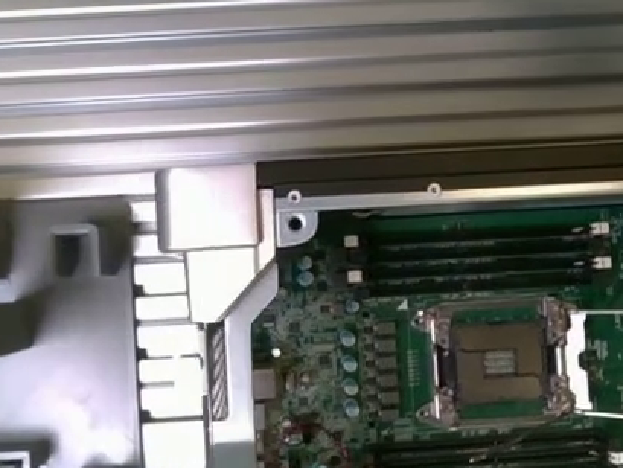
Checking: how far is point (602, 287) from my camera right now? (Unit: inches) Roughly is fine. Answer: Looks like 15 inches.
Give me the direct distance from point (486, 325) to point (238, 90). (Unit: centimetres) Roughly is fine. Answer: Straight line: 21 centimetres.
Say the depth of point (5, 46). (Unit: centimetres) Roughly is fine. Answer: Its depth is about 38 centimetres.
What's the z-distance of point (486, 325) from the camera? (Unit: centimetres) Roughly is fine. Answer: 37 centimetres.
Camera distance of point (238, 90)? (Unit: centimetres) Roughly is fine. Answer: 39 centimetres or so.
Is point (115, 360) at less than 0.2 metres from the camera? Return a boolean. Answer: false
